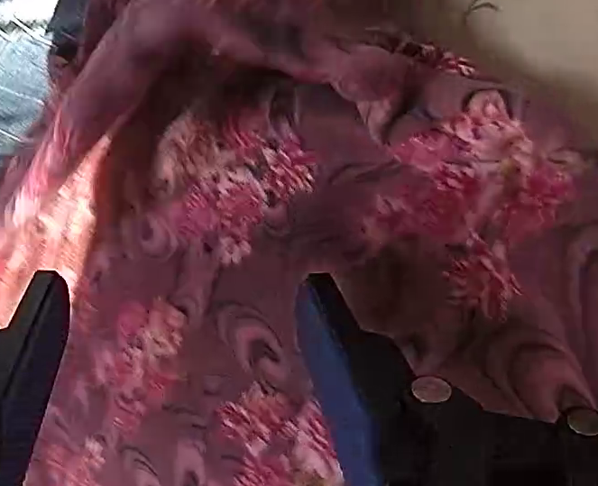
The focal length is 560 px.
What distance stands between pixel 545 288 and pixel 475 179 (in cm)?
2.9

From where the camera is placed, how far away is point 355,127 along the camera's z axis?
0.14 meters

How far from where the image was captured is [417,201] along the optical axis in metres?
0.13

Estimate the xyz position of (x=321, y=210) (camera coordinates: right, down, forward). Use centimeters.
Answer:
(0.6, -0.8, 14.7)

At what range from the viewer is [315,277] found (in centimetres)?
11.9

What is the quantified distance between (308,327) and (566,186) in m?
0.06

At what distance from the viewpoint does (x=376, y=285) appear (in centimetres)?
13.2

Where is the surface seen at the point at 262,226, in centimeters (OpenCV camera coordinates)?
(-1.1, -0.5, 16.2)

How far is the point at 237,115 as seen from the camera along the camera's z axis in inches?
7.10

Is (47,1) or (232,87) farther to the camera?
(47,1)

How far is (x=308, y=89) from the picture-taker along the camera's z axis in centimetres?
15.6

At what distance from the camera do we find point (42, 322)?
0.10 metres

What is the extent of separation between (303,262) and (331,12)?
71 mm

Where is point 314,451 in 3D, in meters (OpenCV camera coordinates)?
(0.006, 0.053, 0.134)

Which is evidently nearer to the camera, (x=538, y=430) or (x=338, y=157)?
(x=538, y=430)

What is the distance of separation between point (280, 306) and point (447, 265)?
49 millimetres

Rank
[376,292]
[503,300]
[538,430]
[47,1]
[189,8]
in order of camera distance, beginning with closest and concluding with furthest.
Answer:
[538,430] → [503,300] → [376,292] → [189,8] → [47,1]

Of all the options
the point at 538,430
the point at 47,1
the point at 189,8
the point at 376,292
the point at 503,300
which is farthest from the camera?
the point at 47,1

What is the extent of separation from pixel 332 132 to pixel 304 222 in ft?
0.08

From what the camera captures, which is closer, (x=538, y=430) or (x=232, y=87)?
(x=538, y=430)

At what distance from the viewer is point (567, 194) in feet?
0.34

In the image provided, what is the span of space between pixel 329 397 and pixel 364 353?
12 millimetres

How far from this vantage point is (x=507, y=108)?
11.1cm
